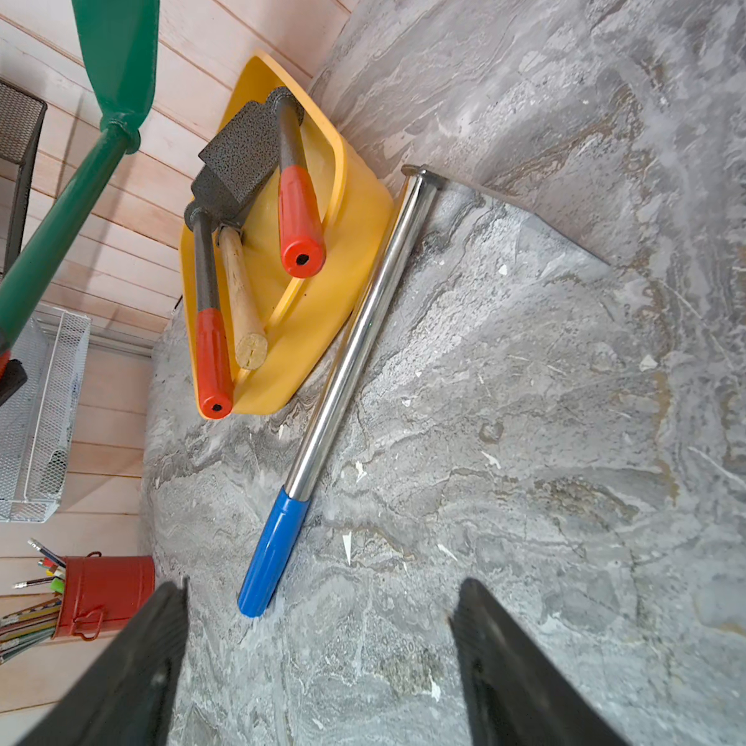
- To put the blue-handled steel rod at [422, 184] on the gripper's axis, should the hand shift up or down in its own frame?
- up
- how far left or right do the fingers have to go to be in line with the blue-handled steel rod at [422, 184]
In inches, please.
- right 2.6 inches
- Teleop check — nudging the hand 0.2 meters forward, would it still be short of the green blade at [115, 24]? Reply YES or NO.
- YES
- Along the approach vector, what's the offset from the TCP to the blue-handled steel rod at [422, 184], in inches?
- 9.4 inches
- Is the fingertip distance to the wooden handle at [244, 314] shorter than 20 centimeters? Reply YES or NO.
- NO
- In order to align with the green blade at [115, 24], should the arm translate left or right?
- left
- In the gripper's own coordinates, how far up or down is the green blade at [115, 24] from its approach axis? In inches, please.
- up 6.4 inches
